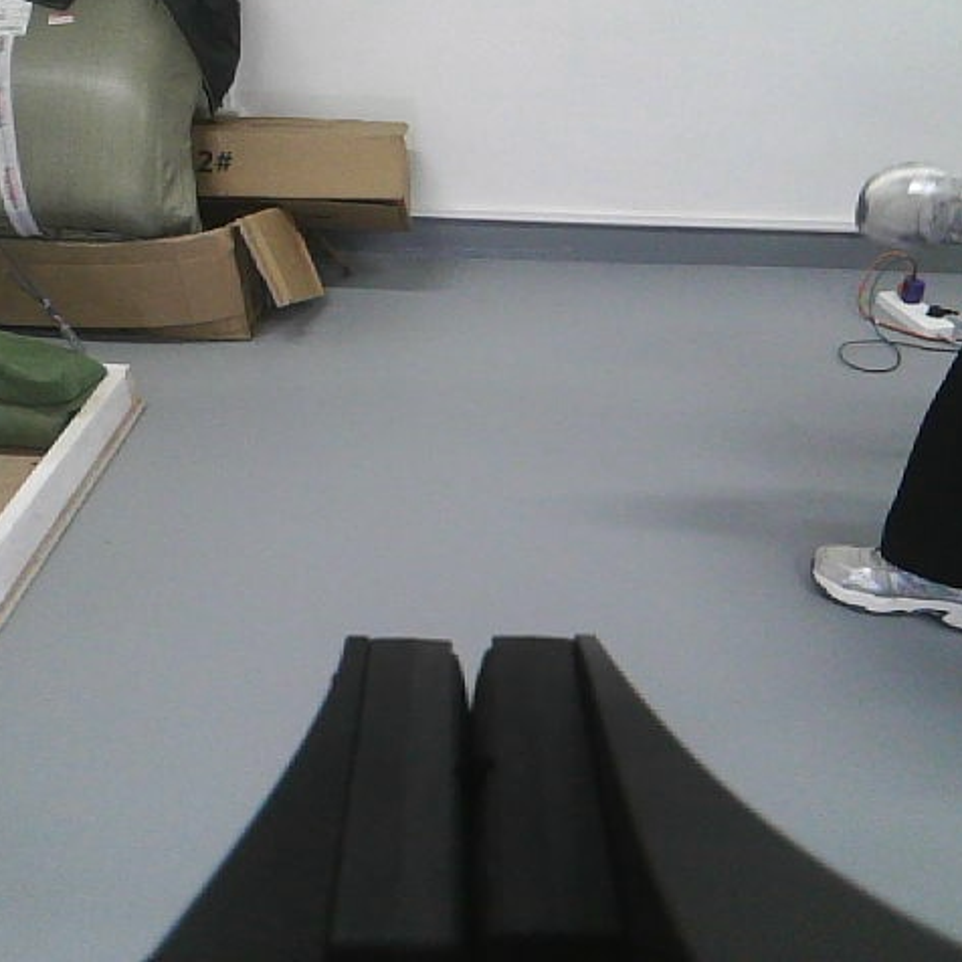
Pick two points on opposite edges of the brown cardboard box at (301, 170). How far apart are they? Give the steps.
Physical size ≈ 24.3 cm
Opposite edges: (300, 225), (303, 120)
Size in pixels = √((303 − 300)² + (225 − 120)²) = 105 px
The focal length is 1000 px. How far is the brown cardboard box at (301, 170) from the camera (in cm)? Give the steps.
Distance = focal length × physical size / size in pixels = 1000 × 24.3 / 105 = 231.4 cm
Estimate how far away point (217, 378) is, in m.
2.10
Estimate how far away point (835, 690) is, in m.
1.37
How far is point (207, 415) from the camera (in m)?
1.98
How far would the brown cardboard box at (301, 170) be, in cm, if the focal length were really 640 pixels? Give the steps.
Distance = focal length × physical size / size in pixels = 640 × 24.3 / 105 = 148.1 cm
